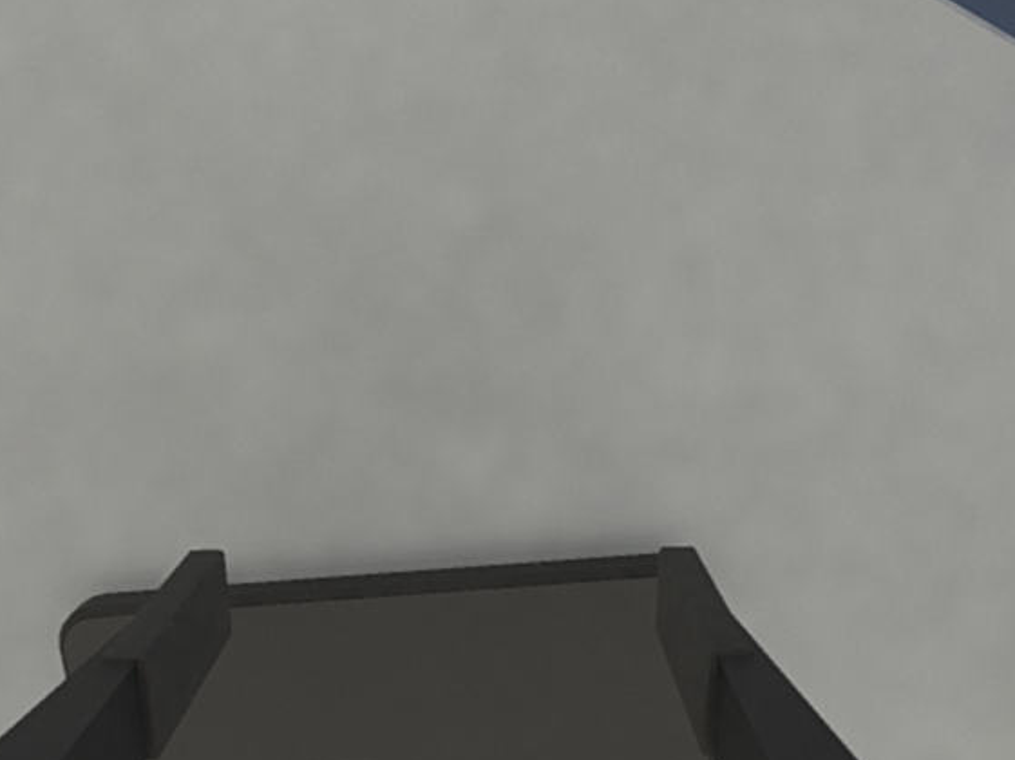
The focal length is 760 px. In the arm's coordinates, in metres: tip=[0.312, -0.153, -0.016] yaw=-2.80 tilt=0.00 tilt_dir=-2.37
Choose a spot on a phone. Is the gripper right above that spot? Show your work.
Phone: at (431, 679)
Where the gripper would land: (449, 539)
Gap right in the image ≈ -0.004 m
Gap up in the image ≈ -0.028 m
Image right, in the arm's axes = (cos(yaw), sin(yaw)) = (cos(-2.80), sin(-2.80)) = (-0.942, -0.335)
Image up, in the arm's axes = (-sin(yaw), cos(yaw)) = (0.335, -0.942)
Move = gap right × image right + gap up × image up = -0.004 × (-0.942, -0.335) + (-0.028) × (0.335, -0.942) = (-0.006, 0.028) m
New position = tip + move = (0.312, -0.153) + (-0.006, 0.028) = (0.306, -0.125) m
Length of the move = √((-0.006)² + 0.028²) = 0.029 m
Lined up (within 0.02 m)? 0.029 ≥ 0.02, so no
